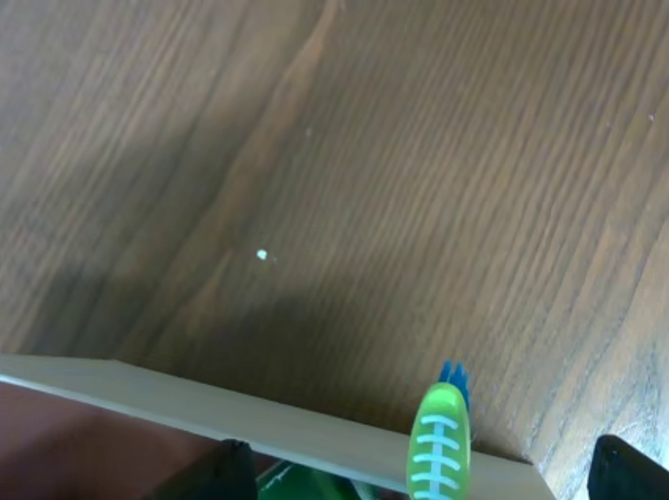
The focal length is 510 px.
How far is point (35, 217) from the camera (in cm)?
25.3
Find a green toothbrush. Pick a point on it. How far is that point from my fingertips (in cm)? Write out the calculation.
Where the fingertips would meet: at (402, 465), depth ≈ 9.5 cm
Green toothbrush: at (441, 430), depth ≈ 9.8 cm
Forward = object depth - fingertip depth = 9.8 - 9.5 = 0.3 cm
Right of the fingertips ≈ 0.7 cm
Down from the fingertips ≈ -0.6 cm
Total distance = sqrt(forward^2 + right^2 + down^2) = sqrt(0.3^2 + 0.7^2 + (-0.6)^2) = 1.0 cm
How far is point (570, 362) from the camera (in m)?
0.204
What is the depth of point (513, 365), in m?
0.207
